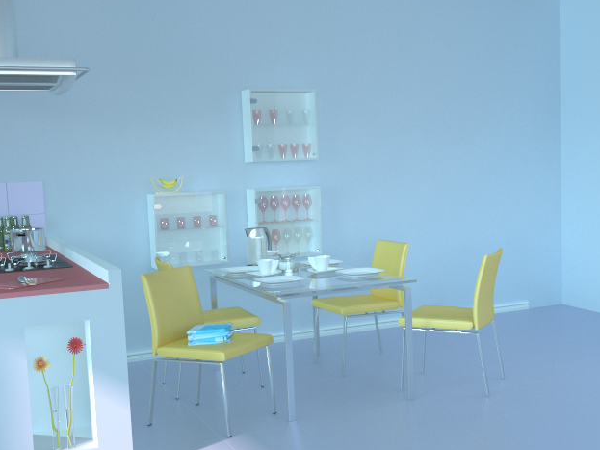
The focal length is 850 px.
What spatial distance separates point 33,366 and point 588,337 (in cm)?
343

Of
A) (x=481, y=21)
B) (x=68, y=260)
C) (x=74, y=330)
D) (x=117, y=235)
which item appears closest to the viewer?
(x=74, y=330)

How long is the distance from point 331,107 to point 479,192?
1321mm

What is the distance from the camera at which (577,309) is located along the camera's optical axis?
630cm

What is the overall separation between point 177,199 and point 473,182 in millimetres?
2235

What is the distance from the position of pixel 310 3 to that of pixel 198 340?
8.81 ft

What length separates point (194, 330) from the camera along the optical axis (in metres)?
3.89

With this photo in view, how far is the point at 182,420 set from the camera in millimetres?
4013

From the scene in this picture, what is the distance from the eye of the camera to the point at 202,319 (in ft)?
13.7

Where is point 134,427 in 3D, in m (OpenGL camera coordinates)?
(-0.76, -0.93, -3.95)

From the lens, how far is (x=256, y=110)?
211 inches

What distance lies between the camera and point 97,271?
11.4 feet

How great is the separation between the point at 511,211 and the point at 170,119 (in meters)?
2.64

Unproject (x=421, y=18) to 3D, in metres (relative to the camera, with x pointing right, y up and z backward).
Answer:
(0.85, 1.44, -5.95)

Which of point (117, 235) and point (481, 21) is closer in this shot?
point (117, 235)

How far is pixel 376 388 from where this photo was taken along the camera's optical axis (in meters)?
4.38

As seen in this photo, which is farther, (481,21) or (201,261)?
(481,21)

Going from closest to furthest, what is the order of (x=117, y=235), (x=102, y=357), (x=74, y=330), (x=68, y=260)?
(x=102, y=357), (x=74, y=330), (x=68, y=260), (x=117, y=235)

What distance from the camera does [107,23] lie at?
5.16m

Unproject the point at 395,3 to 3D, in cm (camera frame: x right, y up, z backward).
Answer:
(66, 152, -587)

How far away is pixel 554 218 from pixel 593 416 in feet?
9.82

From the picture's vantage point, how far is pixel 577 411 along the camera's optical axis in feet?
12.5
